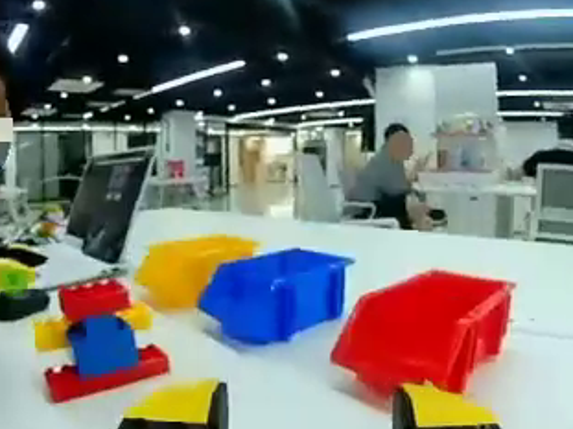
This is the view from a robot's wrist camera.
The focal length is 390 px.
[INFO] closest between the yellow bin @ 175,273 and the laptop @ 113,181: The yellow bin
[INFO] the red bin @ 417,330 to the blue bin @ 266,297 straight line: 0.171 m
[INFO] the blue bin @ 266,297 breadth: 0.177 m
